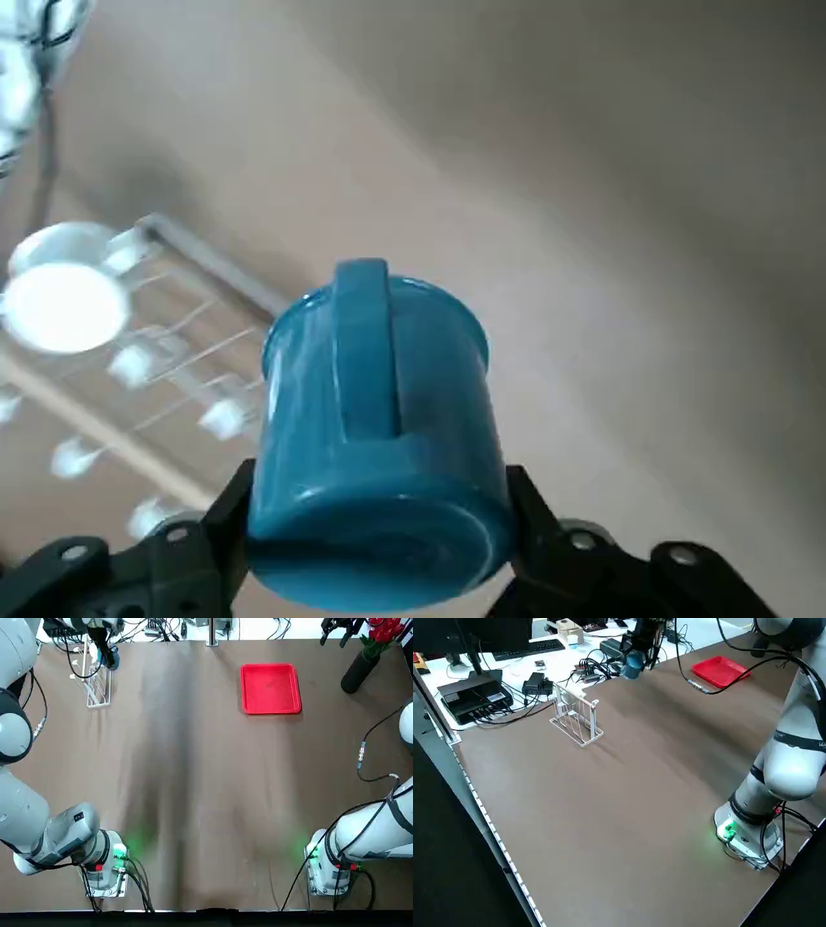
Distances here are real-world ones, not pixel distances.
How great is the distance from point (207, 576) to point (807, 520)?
0.548 metres

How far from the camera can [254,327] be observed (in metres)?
0.483

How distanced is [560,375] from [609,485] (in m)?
0.121

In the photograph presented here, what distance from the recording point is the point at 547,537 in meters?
0.103

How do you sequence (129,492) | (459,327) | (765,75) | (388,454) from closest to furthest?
(388,454) → (459,327) → (765,75) → (129,492)

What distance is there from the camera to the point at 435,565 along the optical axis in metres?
0.121

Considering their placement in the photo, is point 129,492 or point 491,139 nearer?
point 491,139

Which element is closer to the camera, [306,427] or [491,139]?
[306,427]

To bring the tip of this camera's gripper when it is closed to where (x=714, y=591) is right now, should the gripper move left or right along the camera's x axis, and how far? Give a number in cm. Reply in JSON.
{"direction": "right", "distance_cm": 6.0}

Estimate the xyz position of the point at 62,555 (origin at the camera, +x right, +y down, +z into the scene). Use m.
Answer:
(-0.067, 0.046, 0.094)

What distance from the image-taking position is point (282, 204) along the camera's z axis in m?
0.444

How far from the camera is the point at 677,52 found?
36.2 centimetres

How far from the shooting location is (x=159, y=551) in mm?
97

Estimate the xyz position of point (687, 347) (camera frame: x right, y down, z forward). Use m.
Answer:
(0.230, 0.026, 0.420)

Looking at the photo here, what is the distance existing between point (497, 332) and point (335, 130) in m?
0.222

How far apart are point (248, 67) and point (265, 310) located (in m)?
0.212

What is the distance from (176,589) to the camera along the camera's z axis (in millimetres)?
79

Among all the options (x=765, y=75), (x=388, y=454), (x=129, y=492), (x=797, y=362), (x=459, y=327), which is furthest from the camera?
(x=129, y=492)

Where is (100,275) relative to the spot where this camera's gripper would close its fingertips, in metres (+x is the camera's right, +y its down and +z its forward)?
(-0.200, -0.077, 0.172)

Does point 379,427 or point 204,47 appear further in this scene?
point 204,47

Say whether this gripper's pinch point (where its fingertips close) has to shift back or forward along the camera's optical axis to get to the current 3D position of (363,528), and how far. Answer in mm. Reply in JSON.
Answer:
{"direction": "back", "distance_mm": 46}

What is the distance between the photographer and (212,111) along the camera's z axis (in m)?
0.431

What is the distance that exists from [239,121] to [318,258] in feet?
0.441

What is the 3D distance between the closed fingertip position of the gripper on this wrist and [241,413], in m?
0.225

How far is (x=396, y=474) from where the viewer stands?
0.104 metres

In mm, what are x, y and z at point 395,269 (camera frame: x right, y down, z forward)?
(-17, -41, 444)

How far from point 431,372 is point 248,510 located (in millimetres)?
56
